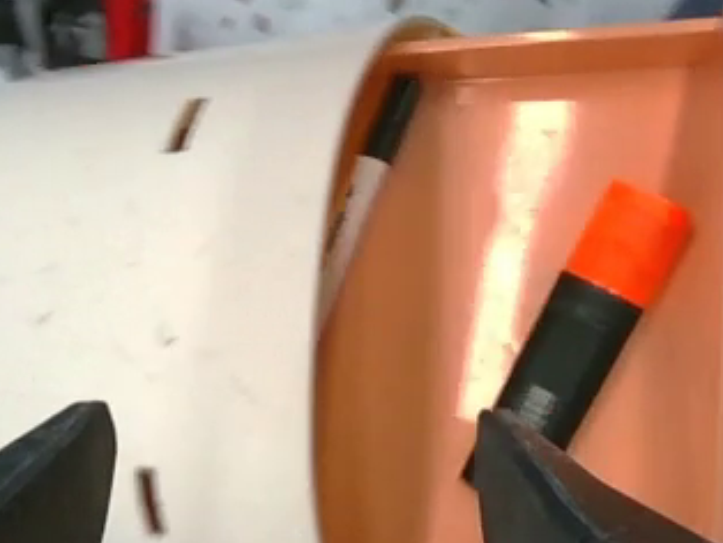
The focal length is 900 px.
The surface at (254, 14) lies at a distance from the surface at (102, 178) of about 316 mm.
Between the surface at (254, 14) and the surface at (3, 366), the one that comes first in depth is the surface at (3, 366).
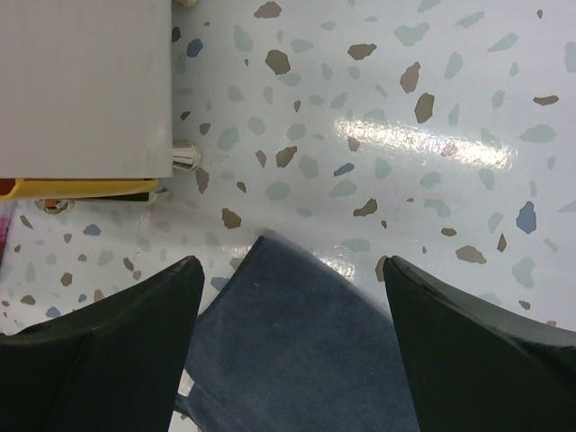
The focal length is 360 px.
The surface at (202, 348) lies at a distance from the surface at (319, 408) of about 110 mm.
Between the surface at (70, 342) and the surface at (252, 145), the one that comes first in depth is the surface at (70, 342).
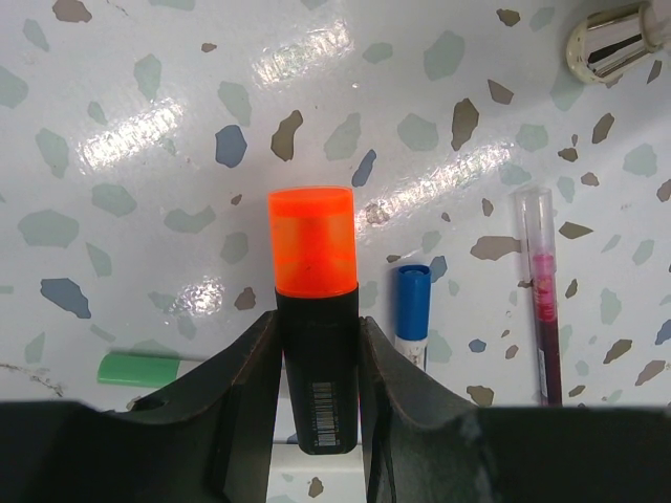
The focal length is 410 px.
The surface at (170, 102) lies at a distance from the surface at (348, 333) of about 105 mm.
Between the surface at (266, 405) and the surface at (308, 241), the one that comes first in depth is the surface at (266, 405).
